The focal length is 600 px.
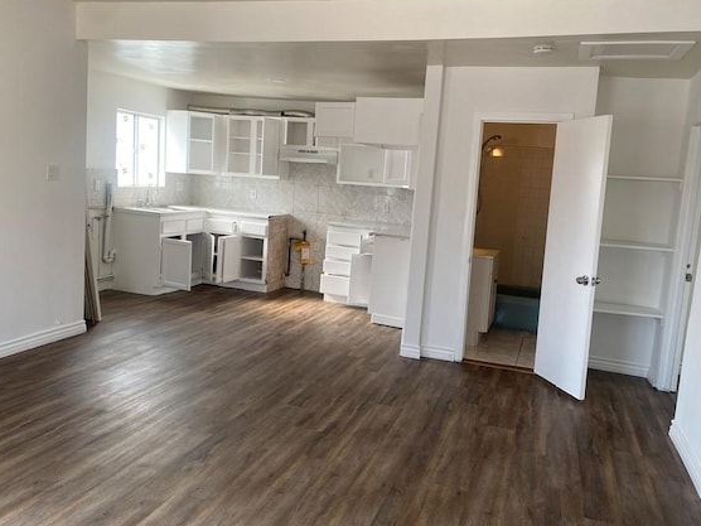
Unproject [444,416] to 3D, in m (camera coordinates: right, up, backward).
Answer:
(0.57, -0.93, -3.67)

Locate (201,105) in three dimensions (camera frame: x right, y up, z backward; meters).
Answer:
(-1.94, 2.04, -7.73)

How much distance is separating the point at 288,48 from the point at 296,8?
337mm

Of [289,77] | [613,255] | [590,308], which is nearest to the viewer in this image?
[590,308]

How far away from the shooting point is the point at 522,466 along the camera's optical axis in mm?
3089

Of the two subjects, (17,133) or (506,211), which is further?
(506,211)

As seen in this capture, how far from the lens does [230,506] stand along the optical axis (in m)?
2.51

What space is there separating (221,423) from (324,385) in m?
0.93

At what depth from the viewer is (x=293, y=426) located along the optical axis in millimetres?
3357

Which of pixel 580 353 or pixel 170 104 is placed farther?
pixel 170 104

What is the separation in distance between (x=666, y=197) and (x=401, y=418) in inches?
108

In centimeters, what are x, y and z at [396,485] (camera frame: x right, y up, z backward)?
(21, -103, -280)

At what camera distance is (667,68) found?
4181mm

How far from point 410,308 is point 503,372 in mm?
871

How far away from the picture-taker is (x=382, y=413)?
3665mm

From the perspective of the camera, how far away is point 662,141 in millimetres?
4599

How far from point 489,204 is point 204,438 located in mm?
5562

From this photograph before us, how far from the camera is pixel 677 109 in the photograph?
4.54 meters

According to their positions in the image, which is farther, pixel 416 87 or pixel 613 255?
pixel 416 87

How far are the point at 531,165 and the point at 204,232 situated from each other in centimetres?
414

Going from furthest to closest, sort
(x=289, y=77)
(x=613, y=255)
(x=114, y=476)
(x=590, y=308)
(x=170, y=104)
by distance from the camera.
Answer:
(x=170, y=104)
(x=289, y=77)
(x=613, y=255)
(x=590, y=308)
(x=114, y=476)

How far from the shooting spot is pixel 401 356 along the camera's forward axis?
4.88 meters

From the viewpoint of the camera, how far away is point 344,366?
4.54 meters
